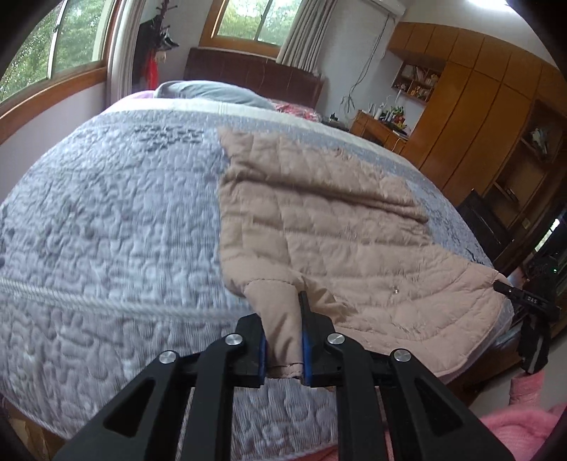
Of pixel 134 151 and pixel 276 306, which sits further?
pixel 134 151

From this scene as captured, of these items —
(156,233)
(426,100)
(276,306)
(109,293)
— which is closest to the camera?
(276,306)

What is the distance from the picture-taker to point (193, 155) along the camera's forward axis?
0.367 metres

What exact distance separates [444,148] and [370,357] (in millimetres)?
2237

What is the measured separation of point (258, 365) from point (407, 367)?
55 mm

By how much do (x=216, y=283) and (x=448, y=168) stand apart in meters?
2.122

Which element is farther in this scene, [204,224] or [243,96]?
[243,96]

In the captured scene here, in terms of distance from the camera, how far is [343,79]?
7.675ft

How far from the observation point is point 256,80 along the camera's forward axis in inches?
84.42

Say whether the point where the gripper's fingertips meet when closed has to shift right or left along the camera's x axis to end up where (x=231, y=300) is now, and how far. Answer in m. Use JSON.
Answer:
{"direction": "left", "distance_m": 0.051}

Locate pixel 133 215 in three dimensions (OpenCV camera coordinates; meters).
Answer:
(-0.194, -0.034, 0.234)

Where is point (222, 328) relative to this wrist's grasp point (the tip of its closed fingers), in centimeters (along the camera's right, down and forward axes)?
(-5.6, 4.7, 5.7)

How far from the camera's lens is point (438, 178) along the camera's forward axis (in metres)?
1.590

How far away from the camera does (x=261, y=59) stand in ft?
6.420

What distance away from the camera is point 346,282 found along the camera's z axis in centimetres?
25.4

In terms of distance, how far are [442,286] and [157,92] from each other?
128.7cm

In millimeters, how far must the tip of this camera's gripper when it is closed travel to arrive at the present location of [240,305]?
94

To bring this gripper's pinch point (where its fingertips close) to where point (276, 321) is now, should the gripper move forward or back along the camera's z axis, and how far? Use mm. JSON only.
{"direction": "back", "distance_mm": 23}

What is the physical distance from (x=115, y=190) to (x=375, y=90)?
11.561 ft

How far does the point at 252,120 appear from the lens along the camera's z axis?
1.992ft

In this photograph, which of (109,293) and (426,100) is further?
(426,100)

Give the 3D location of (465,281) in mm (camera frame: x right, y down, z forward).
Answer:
(331, 73, 287)

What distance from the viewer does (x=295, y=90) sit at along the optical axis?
2.320 m

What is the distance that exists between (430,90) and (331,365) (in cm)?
328.4

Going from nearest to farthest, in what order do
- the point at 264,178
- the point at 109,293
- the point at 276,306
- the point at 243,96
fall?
the point at 276,306
the point at 109,293
the point at 264,178
the point at 243,96

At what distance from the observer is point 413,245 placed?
1.186 feet

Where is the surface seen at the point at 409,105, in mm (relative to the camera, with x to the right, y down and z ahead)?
(1909, -2035, 2389)
